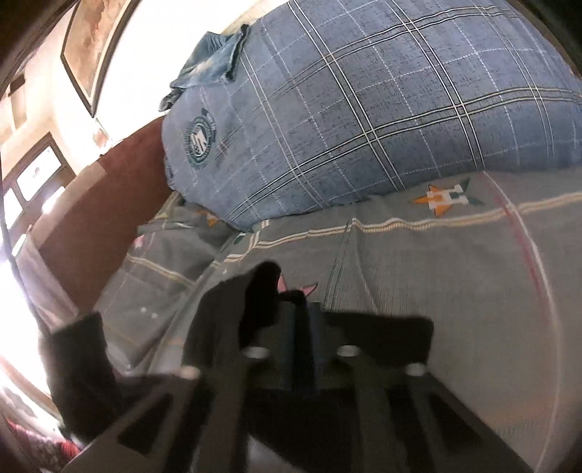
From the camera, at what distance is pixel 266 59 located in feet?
1.040

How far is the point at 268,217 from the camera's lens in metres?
0.505

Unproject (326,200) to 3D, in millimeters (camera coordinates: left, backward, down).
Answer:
(-59, -426, -98)

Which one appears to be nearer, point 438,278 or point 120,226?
point 438,278

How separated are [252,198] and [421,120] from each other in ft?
1.252

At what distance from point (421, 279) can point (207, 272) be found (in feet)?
1.483

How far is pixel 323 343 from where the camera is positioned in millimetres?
81

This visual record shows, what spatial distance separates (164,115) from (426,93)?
1.023 m

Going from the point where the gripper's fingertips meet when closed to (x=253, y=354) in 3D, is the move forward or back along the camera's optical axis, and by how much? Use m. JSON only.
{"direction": "back", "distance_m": 0.055}

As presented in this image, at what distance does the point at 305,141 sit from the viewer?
14.54 inches

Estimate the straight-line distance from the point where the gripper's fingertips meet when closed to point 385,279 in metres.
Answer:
0.120

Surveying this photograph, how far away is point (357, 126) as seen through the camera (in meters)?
0.311

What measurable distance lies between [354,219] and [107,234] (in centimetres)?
77.2

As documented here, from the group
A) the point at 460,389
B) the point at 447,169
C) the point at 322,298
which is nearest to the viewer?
the point at 460,389

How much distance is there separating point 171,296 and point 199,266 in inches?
4.24

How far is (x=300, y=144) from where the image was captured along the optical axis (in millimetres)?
377

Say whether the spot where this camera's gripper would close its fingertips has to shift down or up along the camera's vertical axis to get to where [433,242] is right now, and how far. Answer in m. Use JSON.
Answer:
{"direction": "up", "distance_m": 0.045}

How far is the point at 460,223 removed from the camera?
199 millimetres

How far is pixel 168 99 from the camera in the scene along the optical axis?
52.9 centimetres

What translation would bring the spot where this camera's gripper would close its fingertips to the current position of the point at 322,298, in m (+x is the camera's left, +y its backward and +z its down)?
(-0.028, -0.111, 0.016)

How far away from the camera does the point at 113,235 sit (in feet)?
1.909

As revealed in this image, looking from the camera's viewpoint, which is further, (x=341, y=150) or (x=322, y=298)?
(x=341, y=150)

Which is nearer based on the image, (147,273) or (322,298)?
(322,298)

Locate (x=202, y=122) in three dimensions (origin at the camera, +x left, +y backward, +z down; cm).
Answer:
(23.7, -46.9, -32.6)

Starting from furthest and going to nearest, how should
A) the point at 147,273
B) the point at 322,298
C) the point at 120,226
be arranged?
1. the point at 120,226
2. the point at 147,273
3. the point at 322,298

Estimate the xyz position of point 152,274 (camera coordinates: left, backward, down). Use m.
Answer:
(0.360, -0.479, 0.058)

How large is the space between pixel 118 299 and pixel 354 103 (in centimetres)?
66.6
